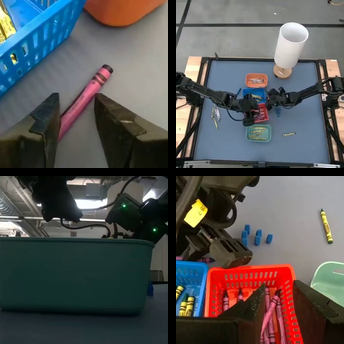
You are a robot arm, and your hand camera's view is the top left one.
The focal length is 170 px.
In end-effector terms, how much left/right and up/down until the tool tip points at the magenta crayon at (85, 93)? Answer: The move is 0.4 cm right and 1.0 cm up.
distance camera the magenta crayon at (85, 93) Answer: That's 10.2 cm.
